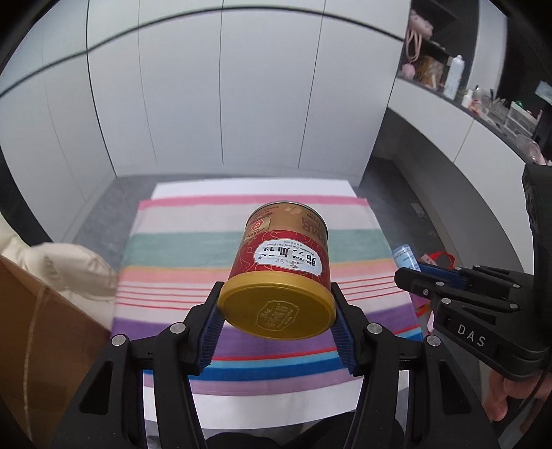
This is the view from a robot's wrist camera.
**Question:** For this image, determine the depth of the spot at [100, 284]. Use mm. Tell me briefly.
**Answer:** The camera depth at the spot at [100, 284] is 309 mm.

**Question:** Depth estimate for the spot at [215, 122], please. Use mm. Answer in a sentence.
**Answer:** The photo places the spot at [215, 122] at a depth of 1033 mm.

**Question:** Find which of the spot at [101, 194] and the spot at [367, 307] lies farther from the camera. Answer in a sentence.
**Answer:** Of the spot at [101, 194] and the spot at [367, 307], the one farther from the camera is the spot at [101, 194].

